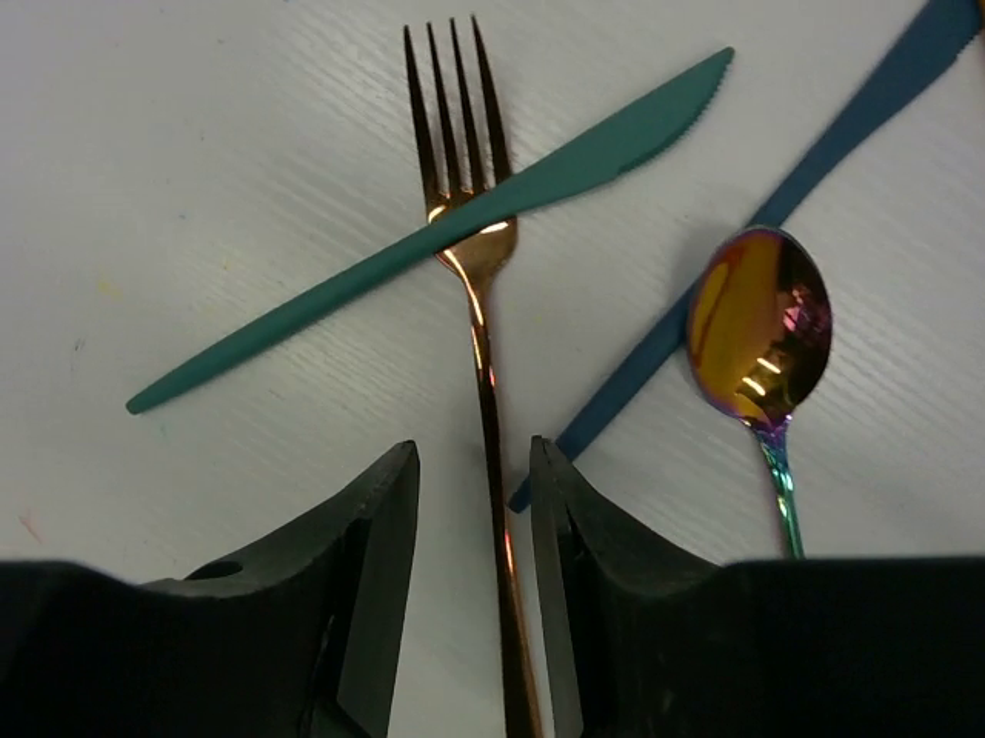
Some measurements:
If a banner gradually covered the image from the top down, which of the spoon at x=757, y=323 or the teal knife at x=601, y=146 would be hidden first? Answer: the teal knife
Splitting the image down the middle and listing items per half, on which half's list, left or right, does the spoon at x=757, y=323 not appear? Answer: left
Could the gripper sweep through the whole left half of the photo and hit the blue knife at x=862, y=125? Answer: no
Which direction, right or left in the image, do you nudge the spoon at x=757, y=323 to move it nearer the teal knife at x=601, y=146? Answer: left
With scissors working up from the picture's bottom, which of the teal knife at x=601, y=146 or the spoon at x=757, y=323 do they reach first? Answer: the spoon
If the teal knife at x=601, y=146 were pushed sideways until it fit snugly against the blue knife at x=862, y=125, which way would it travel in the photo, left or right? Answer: right
